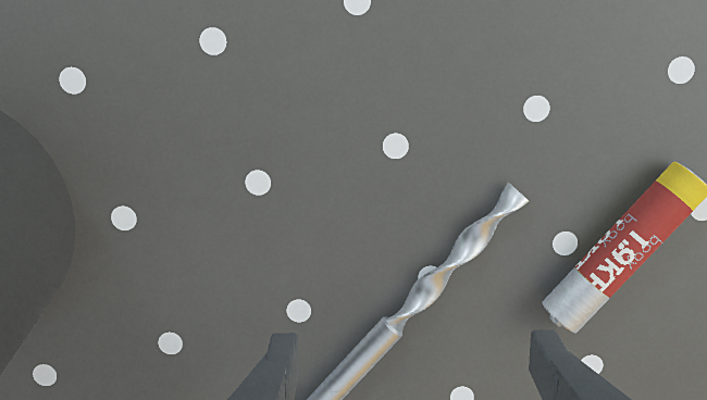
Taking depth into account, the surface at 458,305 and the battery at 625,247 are 1.6 inches apart.
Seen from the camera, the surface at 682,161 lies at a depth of 6.5 inches.
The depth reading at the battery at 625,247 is 6.3 inches.
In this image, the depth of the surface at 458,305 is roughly 6.9 inches.
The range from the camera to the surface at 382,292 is 6.9 inches.
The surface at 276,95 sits 6.5 inches from the camera.
